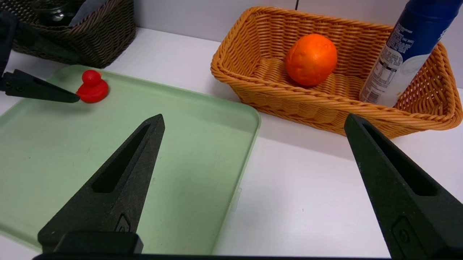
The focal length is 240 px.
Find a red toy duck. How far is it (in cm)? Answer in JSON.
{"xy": [94, 89], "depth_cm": 37.4}
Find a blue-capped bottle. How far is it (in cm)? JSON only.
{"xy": [428, 15], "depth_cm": 23.2}
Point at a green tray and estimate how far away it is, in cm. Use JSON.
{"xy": [62, 137], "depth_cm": 34.2}
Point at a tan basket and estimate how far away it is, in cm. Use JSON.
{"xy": [248, 60], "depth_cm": 39.6}
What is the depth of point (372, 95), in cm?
32.6
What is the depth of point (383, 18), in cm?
35.4
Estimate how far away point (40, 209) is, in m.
0.279
